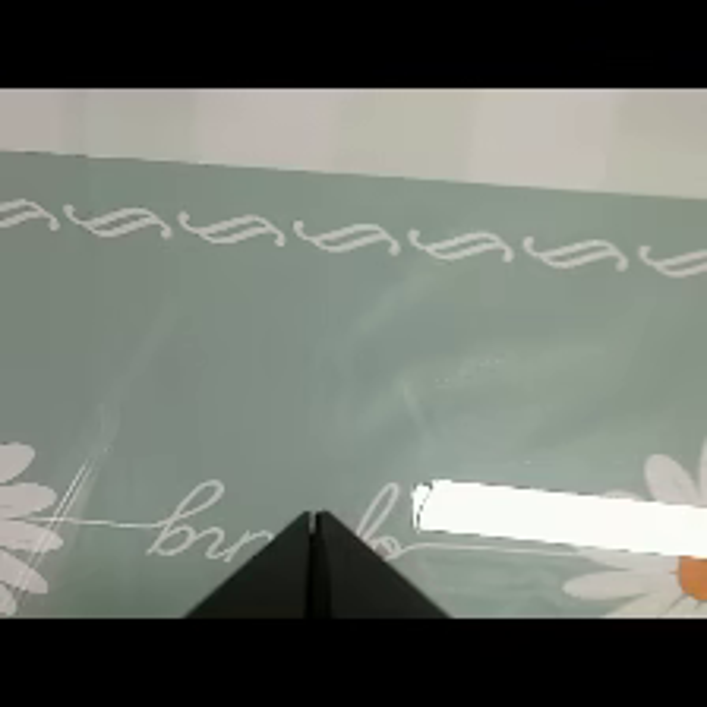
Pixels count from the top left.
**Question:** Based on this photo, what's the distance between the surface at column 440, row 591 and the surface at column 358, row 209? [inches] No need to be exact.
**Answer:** 7 inches

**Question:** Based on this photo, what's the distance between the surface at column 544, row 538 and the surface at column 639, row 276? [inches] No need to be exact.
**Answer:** 4 inches

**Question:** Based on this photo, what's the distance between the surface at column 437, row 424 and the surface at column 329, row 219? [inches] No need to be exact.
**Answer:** 4 inches

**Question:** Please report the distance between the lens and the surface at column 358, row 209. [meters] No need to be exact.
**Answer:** 0.24 meters

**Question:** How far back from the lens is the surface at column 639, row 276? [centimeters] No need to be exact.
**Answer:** 25 centimeters

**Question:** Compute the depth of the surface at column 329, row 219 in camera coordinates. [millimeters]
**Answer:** 240 millimeters

